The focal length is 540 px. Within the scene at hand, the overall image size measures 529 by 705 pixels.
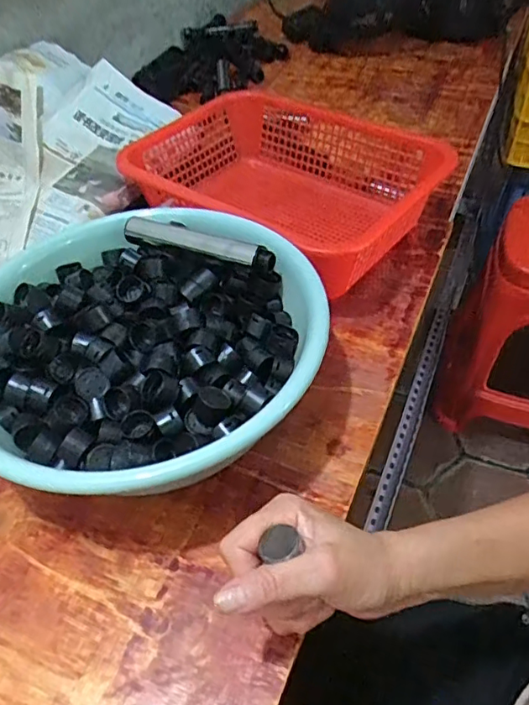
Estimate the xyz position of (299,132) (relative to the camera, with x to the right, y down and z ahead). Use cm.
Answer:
(4.6, -28.8, 71.1)

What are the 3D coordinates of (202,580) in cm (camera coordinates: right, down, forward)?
(-4.4, 16.4, 39.0)

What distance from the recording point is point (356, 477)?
43.7 centimetres

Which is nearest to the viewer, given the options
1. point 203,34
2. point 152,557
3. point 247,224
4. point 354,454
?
point 152,557

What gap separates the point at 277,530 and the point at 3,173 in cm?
52.7

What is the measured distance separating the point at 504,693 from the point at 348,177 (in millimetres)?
573

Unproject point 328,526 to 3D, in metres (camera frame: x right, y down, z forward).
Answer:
(0.038, 0.102, 0.318)

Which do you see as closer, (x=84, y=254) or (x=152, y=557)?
(x=152, y=557)

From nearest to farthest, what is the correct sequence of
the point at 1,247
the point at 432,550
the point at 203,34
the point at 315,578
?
the point at 315,578 < the point at 432,550 < the point at 1,247 < the point at 203,34

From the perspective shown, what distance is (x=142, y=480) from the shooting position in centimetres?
34.1

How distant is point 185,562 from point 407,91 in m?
0.773

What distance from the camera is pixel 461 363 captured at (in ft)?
3.699

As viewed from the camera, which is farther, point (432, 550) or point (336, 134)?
point (336, 134)

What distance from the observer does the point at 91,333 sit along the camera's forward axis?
0.455 m

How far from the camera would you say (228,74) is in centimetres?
93.1

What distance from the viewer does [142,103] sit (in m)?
0.701

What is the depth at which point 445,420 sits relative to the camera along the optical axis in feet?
3.778

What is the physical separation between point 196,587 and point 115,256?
0.307m

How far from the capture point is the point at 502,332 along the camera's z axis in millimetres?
1004

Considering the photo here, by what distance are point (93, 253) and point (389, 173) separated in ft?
1.189

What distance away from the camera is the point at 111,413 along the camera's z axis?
16.35 inches

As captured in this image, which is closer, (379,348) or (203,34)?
(379,348)

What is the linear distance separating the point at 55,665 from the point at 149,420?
170 millimetres
